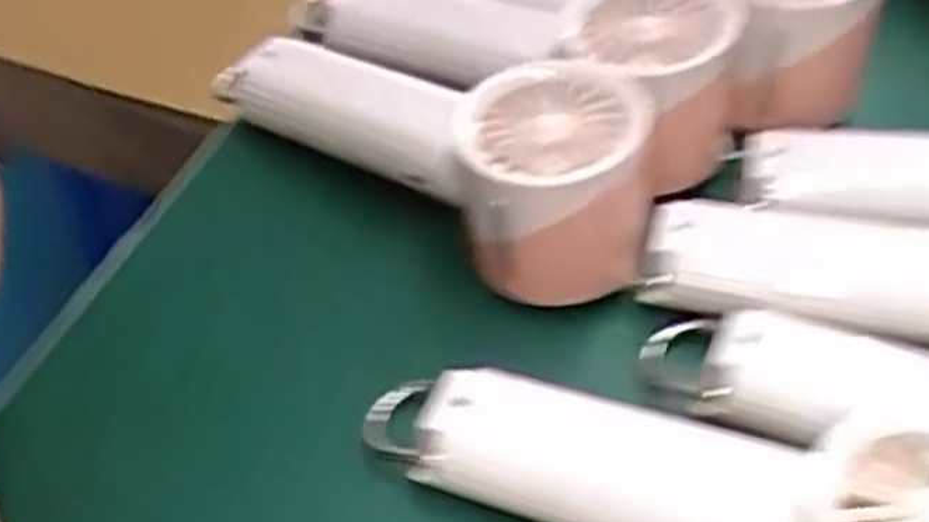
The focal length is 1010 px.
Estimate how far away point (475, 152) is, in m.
0.35
